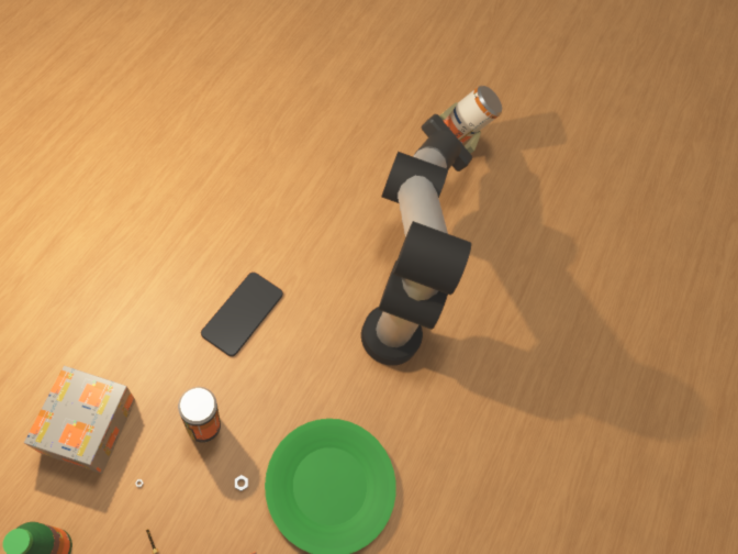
(1) If I drew a straight line from the phone at x=242, y=313 to the box at x=81, y=419, how long would it be, in mm? Format: JSON
Solution: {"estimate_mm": 302}
(2) How far do you reckon the spot at x=551, y=100 is from the bottle at x=37, y=540, in mm? Format: JSON
Solution: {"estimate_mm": 1255}
(3) What depth does the camera see the bottle at x=37, y=540 at, in mm? Format: JSON
Solution: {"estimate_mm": 763}
(4) Okay, how far behind the can at x=200, y=413 does the spot at x=235, y=332 sit, in mm? Format: JSON
Solution: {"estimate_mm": 190}
(5) does the phone at x=242, y=313 sit closer to the lens than the box at x=81, y=419 does
Format: JSON
Solution: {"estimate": false}
(6) In this picture, how far from the camera is the spot at x=225, y=306, in mm? Format: JSON
Solution: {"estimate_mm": 1066}
(7) Can you estimate how far the spot at x=235, y=332 is from the spot at x=147, y=372, in mm? Format: JSON
Solution: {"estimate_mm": 153}
(8) Quick one: depth of the spot at x=589, y=476, in mm? Format: JSON
Solution: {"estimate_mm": 1054}
